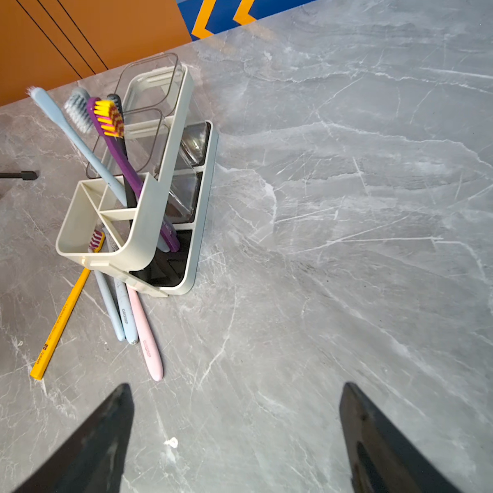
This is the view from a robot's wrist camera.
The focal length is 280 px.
[INFO] jaw tips to the yellow toothbrush at pixel [59, 328] forward along the gripper's pointing direction: 19.6 cm
[INFO] sideways alignment to the yellow toothbrush at pixel [59, 328]: 22.1 cm left
[INFO] distance from camera to the pink toothbrush at pixel [149, 346]: 29.2 cm
[INFO] gripper lateral delta to the pink toothbrush at pixel [149, 346]: 9.3 cm left
